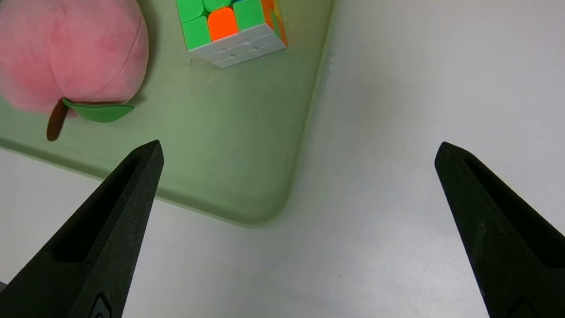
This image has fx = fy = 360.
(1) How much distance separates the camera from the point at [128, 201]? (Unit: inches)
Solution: Roughly 4 in
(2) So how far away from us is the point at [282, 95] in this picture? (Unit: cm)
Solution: Roughly 27 cm
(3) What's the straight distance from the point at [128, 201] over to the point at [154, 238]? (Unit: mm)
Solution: Roughly 231 mm
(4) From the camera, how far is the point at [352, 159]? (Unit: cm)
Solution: Roughly 26 cm
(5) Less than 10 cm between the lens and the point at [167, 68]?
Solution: No
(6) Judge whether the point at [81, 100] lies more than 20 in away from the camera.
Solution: No
